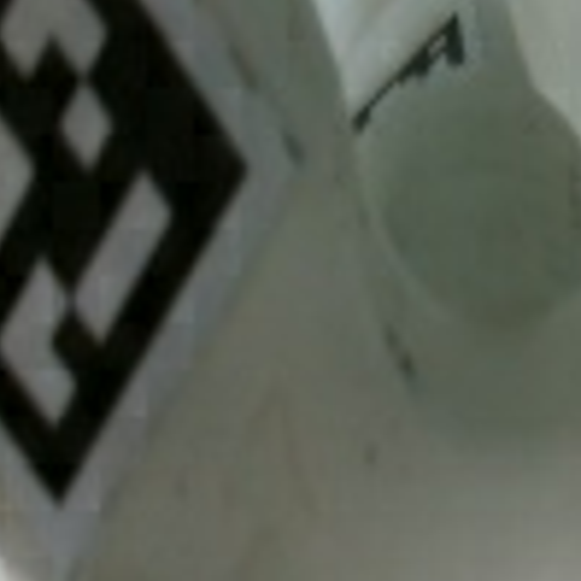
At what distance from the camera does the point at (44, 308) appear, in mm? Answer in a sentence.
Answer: The camera sees the point at (44, 308) at a depth of 63 mm.
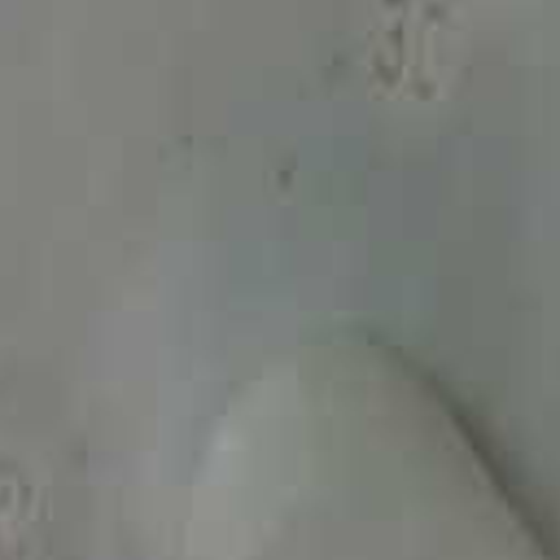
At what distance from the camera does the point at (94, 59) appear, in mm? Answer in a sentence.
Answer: The camera sees the point at (94, 59) at a depth of 80 mm.
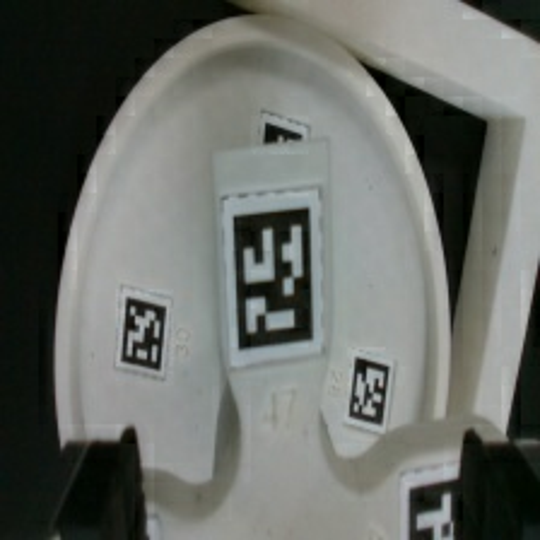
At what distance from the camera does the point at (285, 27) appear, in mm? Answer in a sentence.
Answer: The camera sees the point at (285, 27) at a depth of 176 mm.
